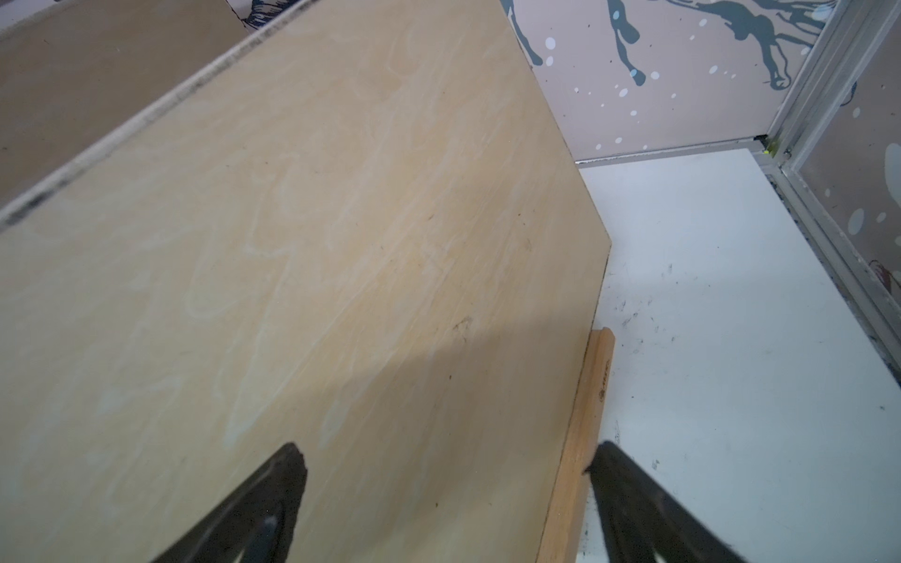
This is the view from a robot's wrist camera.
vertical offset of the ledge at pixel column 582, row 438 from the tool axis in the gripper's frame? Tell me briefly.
You'd move 132 mm down.
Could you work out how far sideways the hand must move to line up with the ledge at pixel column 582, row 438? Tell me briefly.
Around 106 mm right.
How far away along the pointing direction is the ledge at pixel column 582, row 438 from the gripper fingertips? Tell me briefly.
Looks like 110 mm.
